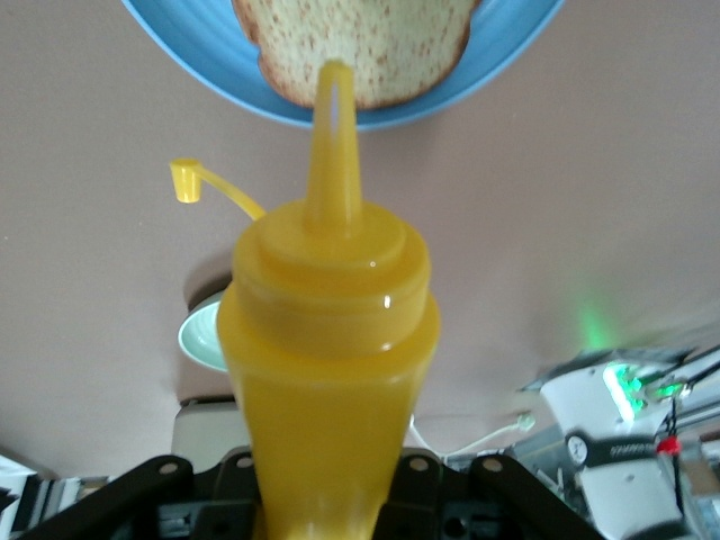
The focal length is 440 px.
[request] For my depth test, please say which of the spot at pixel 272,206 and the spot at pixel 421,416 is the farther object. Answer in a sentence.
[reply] The spot at pixel 421,416 lies farther out.
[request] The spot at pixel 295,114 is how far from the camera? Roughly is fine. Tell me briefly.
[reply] Roughly 23cm from the viewpoint.
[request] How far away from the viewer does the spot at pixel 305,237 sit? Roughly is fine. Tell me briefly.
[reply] Close to 7cm.
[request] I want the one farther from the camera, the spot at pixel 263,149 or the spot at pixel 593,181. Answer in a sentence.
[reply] The spot at pixel 593,181 sits farther back.
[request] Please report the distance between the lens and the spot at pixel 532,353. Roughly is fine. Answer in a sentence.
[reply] The spot at pixel 532,353 sits about 61cm away.
